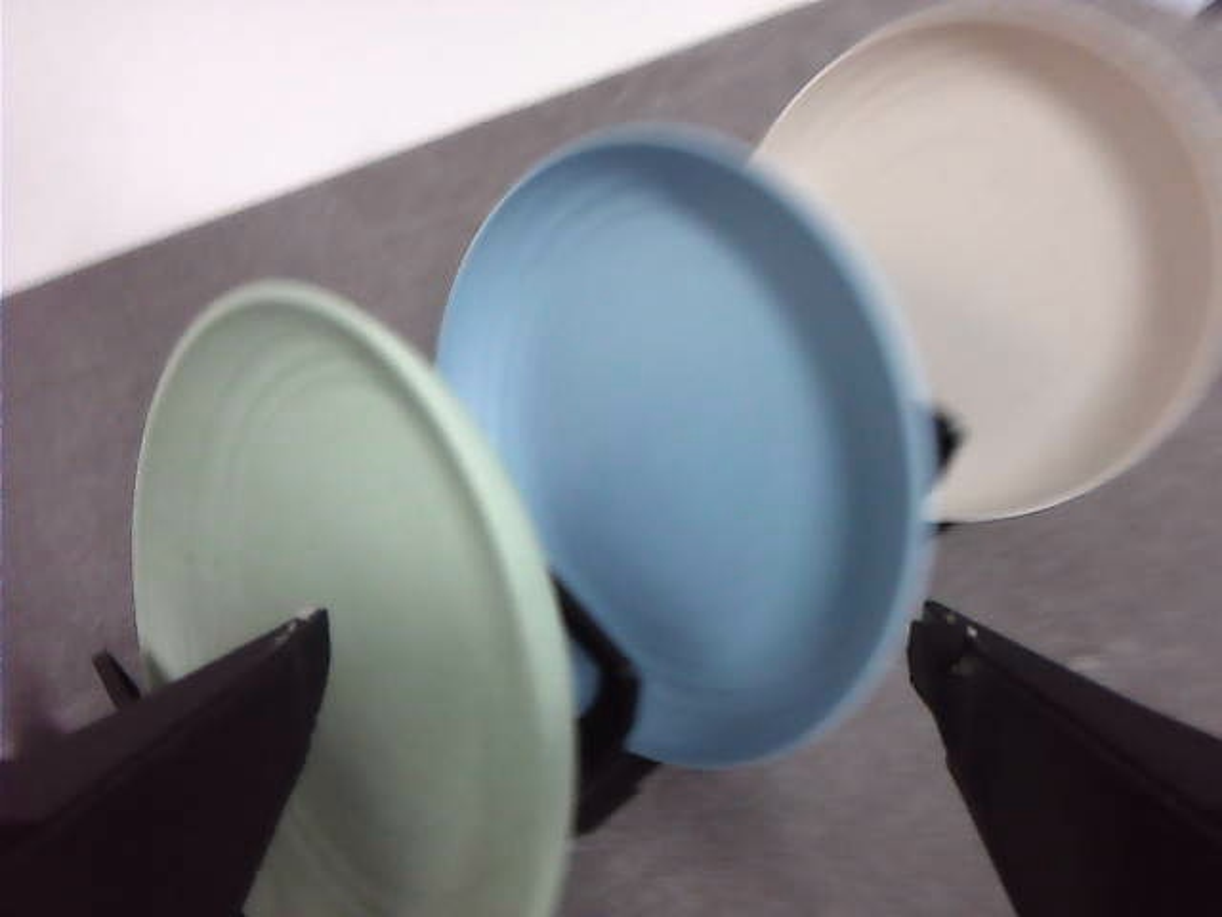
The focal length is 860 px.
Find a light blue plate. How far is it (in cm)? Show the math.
Location: (676, 354)
Edge pixels: (570, 147), (849, 704)
Size in pixels = √((849 − 570)² + (704 − 147)²) = 623 px
True size ≈ 19.1 cm
Distance from the camera = focal length × true size / size in pixels = 860 × 19.1 / 623 = 26.4 cm
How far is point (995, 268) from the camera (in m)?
0.35
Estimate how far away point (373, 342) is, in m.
0.21
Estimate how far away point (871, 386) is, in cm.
22.0
